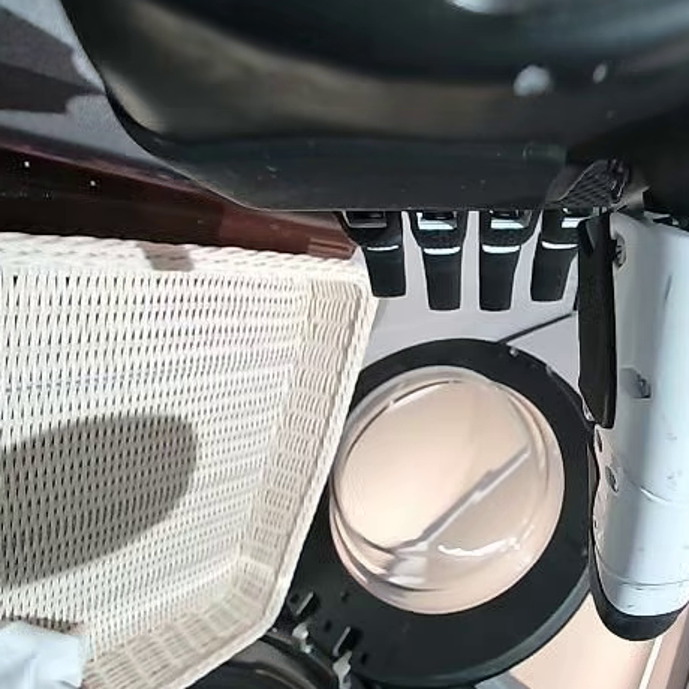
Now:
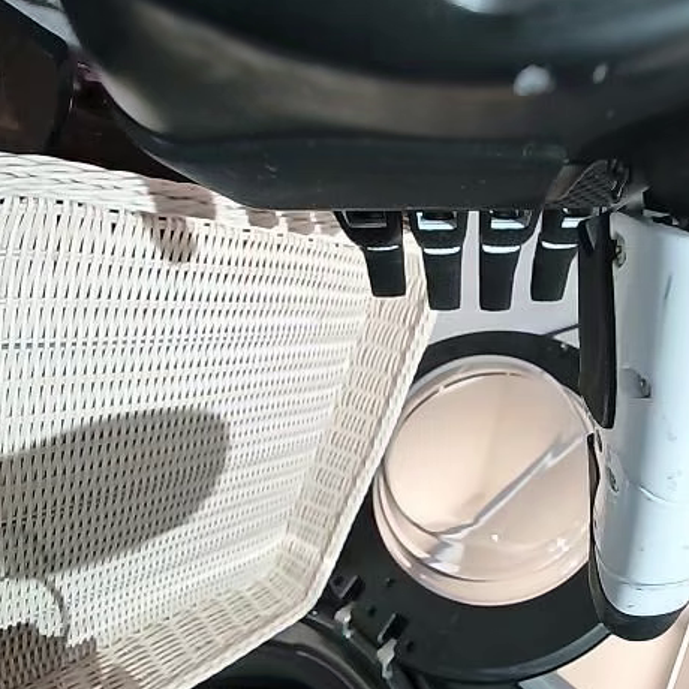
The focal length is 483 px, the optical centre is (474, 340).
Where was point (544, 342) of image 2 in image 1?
[496, 349]
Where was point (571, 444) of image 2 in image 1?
[522, 455]
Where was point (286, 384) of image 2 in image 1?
[220, 414]
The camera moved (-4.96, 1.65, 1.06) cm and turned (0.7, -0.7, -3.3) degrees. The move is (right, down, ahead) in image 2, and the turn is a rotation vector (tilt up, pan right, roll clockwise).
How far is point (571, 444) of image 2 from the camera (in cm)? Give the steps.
Match in image 1: (522, 455)
Lens distortion: small
With the camera's turn undone = (522, 455) rotated by (-0.7, 0.7, 3.3) degrees = (521, 464)
Shift in x = 521 - 571 = -50 px
Pixels from centre = 521 - 474 = 47 px
Depth = (focal length · move right - pixels from centre · move ahead) / shift = (483 · (-4.96) - 47 · 1.06) / (-50) = (-2395.68 - 49.82) / (-50) = -2445.5 / (-50) = 48.9 cm
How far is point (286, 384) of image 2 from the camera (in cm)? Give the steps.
Match in image 1: (220, 414)
Lens distortion: small
With the camera's turn undone = (220, 414) rotated by (-0.7, 0.7, 3.3) degrees = (223, 405)
Shift in x = 223 - 286 = -63 px
Pixels from centre = 223 - 474 = -251 px
Depth = (focal length · move right - pixels from centre · move ahead) / shift = (483 · (-4.96) - (-251) · 1.06) / (-63) = (-2395.68 - (-266.06)) / (-63) = -2129.62 / (-63) = 33.8 cm
